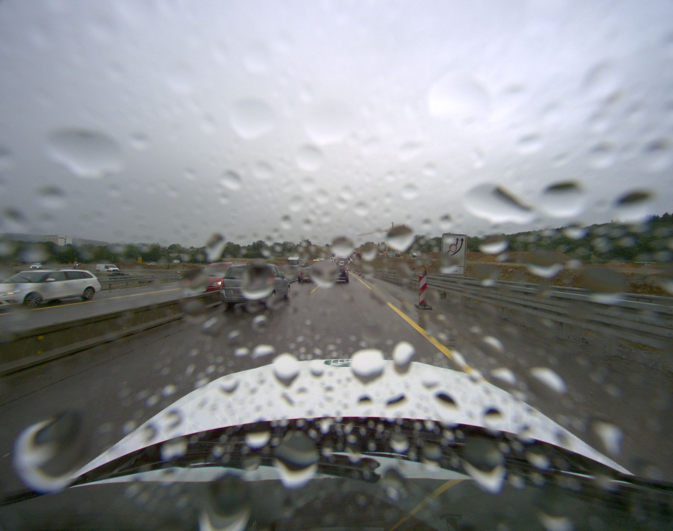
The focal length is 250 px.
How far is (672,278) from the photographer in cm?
991

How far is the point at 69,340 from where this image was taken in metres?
4.36

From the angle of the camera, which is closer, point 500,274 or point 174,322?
point 174,322

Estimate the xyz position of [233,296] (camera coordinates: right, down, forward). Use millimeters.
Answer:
(-3368, 1001, 7854)

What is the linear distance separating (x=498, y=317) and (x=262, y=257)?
7388 millimetres

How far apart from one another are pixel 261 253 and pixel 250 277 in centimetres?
83

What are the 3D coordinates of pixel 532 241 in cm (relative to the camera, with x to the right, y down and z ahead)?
(847, -98, 1118)

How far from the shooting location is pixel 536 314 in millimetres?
5858

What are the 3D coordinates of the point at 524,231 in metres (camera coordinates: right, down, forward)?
(8.14, -1.41, 11.16)

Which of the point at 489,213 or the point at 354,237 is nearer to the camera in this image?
the point at 489,213

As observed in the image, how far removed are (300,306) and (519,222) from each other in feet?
33.8

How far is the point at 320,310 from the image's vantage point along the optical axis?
830 centimetres

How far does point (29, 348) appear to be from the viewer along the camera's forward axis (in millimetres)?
3832

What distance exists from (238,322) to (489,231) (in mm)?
11412

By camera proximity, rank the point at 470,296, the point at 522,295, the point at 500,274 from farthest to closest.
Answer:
the point at 500,274, the point at 470,296, the point at 522,295

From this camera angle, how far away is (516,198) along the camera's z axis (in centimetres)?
1115

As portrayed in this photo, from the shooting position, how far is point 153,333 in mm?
6110

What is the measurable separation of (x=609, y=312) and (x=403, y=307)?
18.1 feet

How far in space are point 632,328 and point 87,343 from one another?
9.26 m

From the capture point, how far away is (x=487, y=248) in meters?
11.9

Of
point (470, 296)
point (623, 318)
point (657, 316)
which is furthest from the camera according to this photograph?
point (470, 296)

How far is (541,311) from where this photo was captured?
5775 mm

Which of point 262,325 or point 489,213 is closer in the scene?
point 262,325
